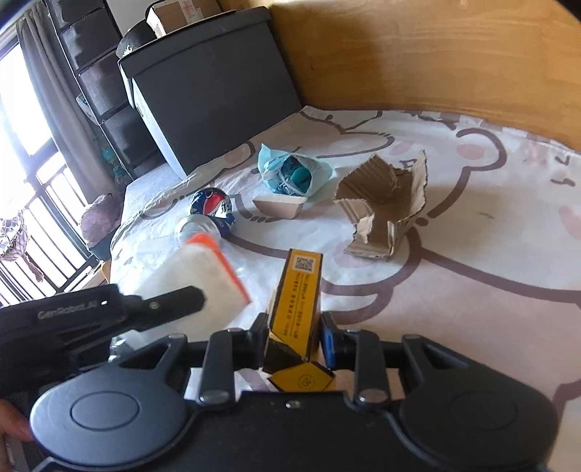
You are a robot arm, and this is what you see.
With the dark storage box seen at (211,84) as the goal, is the required motion of the torn cardboard seen at (385,207) to the left or to the right in the image?
Left
Hey, can you tell me whether the dark storage box seen at (211,84) is closer to the camera or farther from it than the torn cardboard seen at (385,207)?
Farther
Looking at this image, is the small cardboard wedge placed to the right or the left of the torn cardboard seen at (385,207)?
Left
With the teal wrapper as the reference, is the torn cardboard seen at (385,207) to its left or right in the image?
Right
Determine if the bag seen at (196,272) sits right or left of the teal wrapper in the picture.
Left
Using the bag seen at (196,272) as the baseline, is the small cardboard wedge closer to the camera or farther from it?
Farther
In the picture, does the path from the dark storage box seen at (211,84) to the small cardboard wedge go down or up?
Down
Is the small cardboard wedge narrower than 0.7 in or not? True or false?
False
